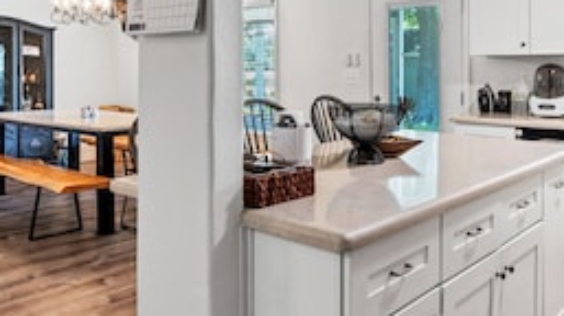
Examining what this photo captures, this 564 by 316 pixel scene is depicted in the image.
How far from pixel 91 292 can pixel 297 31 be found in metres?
3.51

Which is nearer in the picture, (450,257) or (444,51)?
(450,257)

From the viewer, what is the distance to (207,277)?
1507 mm

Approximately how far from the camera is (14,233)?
4.56 metres

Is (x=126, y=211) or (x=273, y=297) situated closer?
(x=273, y=297)

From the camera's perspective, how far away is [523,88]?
454cm

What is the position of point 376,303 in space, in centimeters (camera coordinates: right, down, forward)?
(23, 34, 151)

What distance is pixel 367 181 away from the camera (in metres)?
1.97

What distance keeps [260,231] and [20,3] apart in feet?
22.3

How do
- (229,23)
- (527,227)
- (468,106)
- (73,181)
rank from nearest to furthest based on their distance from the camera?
1. (229,23)
2. (527,227)
3. (73,181)
4. (468,106)

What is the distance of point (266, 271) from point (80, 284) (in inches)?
91.3

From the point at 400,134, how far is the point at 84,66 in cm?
592

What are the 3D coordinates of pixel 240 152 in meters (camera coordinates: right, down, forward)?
(-0.11, -0.02, 1.57)

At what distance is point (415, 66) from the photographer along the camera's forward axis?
525 cm

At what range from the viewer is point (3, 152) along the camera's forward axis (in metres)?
6.14

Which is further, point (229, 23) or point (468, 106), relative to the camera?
point (468, 106)

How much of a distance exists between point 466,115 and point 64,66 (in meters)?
5.27

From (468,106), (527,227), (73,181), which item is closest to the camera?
(527,227)

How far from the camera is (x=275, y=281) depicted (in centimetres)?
155

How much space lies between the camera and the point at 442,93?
5.10 meters

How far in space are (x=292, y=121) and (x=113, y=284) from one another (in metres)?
2.11

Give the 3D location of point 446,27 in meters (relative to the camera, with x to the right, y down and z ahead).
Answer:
(1.40, -1.12, 4.98)

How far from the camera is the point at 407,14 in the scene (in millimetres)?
5227
